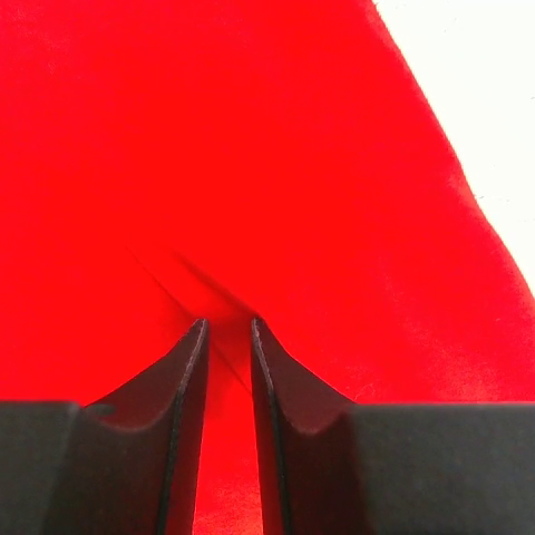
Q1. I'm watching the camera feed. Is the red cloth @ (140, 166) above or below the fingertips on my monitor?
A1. Above.

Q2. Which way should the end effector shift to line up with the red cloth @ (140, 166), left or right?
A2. left

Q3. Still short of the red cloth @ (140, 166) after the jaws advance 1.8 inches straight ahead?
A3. Nope.

